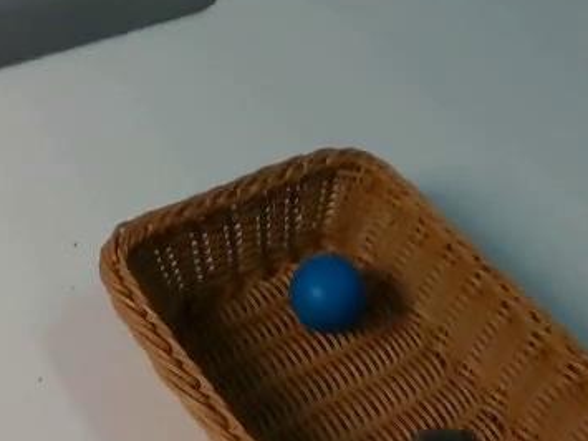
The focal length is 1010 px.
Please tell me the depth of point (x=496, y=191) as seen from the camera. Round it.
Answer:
73 cm
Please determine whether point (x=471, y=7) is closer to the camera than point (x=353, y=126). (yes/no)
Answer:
no
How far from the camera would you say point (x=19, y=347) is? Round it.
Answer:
58 cm
